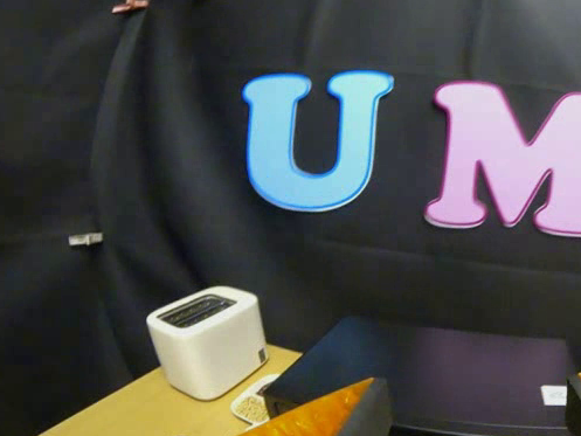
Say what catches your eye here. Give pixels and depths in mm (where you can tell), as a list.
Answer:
- toaster oven [449,416]: 281 mm
- white slot toaster [207,341]: 584 mm
- black cloth wall [28,171]

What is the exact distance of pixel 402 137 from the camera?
0.70 metres

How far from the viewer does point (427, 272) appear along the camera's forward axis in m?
0.70

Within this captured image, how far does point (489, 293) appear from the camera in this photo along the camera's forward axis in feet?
2.15

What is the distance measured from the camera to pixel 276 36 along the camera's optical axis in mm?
809

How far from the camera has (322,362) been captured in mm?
414

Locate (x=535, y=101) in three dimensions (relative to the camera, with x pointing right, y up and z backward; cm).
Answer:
(44.1, 26.7, -58.5)

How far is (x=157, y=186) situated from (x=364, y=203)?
538 millimetres

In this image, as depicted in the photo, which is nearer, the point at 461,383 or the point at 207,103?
the point at 461,383

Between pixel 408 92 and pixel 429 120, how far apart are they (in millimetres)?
80

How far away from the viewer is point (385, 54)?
0.71 metres

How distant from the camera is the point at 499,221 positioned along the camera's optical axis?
63.5 centimetres

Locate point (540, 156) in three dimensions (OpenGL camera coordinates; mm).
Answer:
(452, 139, -589)

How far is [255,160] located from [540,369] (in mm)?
703

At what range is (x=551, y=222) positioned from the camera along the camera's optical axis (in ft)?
1.94

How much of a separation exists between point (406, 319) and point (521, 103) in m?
0.55

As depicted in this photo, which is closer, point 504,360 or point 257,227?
point 504,360

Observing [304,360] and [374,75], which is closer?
[304,360]
